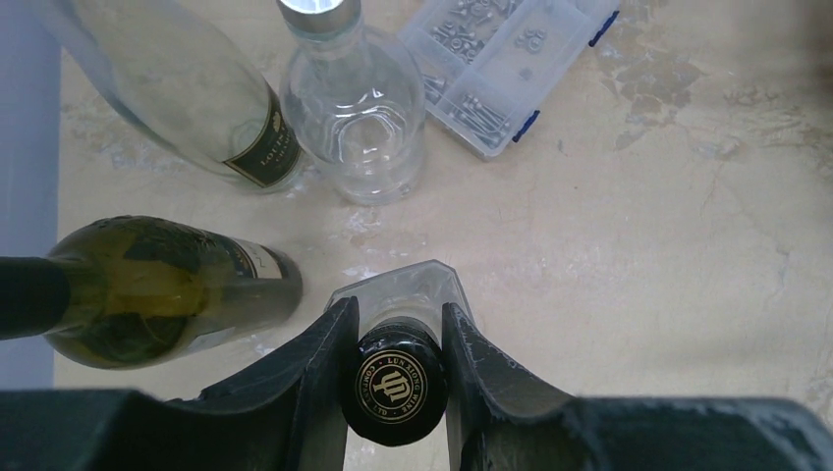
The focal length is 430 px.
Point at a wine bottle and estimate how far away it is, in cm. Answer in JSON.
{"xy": [148, 288], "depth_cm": 18.1}
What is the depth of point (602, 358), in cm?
38.2
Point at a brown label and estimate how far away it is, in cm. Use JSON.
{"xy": [264, 164], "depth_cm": 32.3}
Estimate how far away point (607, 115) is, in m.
0.405
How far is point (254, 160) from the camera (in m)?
0.308
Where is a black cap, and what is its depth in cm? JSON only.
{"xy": [409, 373], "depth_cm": 8.3}
